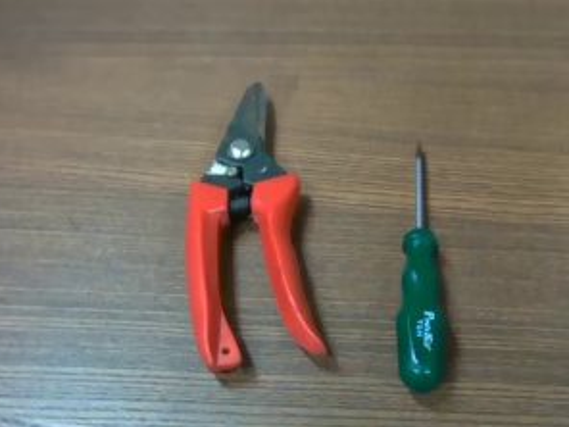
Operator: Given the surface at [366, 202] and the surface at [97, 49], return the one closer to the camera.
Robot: The surface at [366, 202].
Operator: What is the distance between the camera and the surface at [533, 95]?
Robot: About 34.0 centimetres.
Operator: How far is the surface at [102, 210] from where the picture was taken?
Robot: About 31.0 centimetres.
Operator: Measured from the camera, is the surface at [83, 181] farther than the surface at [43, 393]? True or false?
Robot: True.
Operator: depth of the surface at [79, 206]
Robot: About 31.4 centimetres.
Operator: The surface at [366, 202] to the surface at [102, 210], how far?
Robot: About 12.5 centimetres.
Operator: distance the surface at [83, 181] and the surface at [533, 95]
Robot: About 24.3 centimetres.
